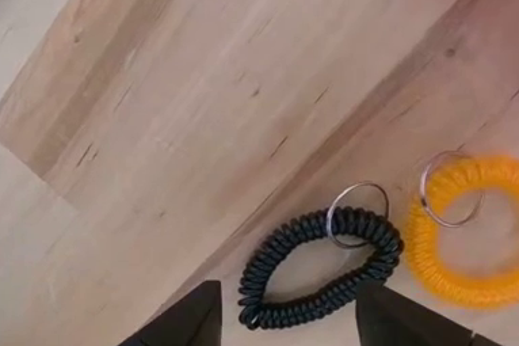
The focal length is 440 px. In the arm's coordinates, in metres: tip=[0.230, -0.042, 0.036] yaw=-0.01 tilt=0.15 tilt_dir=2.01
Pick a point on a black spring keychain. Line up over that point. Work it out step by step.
Black spring keychain: at (316, 267)
Going straight down, the gripper lands at: (289, 253)
Error right in the image ≈ 0.010 m
Error up in the image ≈ -0.007 m
Image right, in the arm's axes = (cos(yaw), sin(yaw)) = (cos(-0.01), sin(-0.01)) = (1.000, -0.010)
Image up, in the arm's axes = (-sin(yaw), cos(yaw)) = (0.010, 1.000)
Move = error right * image right + error up * image up = 0.010 * (1.000, -0.010) + (-0.007) * (0.010, 1.000) = (0.010, -0.007) m
Goal = tip + move = (0.230, -0.042) + (0.010, -0.007) = (0.240, -0.049) m
Length of the move = sqrt(0.010^2 + (-0.007)^2) = 0.012 m
Lined up before moving (within 0.02 m)? 0.012 < 0.02, so yes
